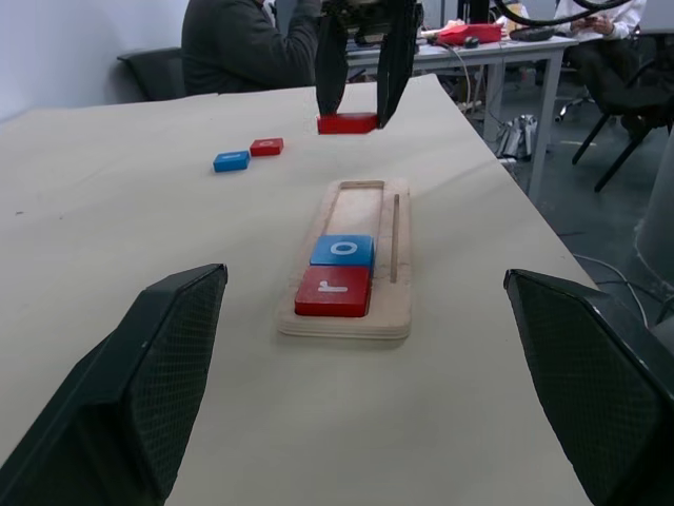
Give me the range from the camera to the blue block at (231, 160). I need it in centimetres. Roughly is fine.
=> 37 centimetres from the camera.
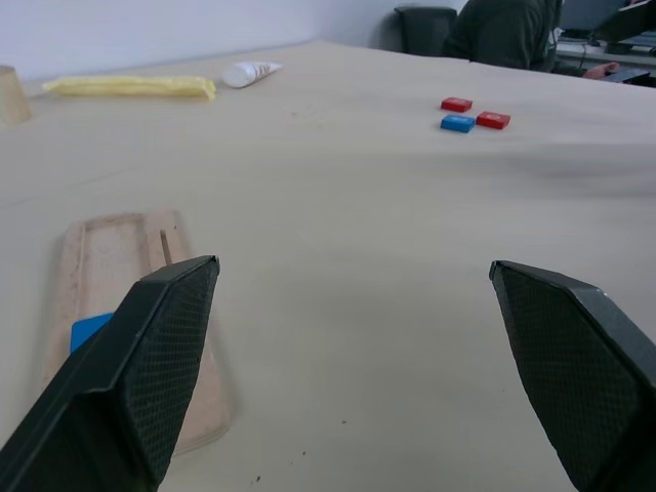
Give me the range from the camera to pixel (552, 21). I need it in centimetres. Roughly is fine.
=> 97 centimetres from the camera.
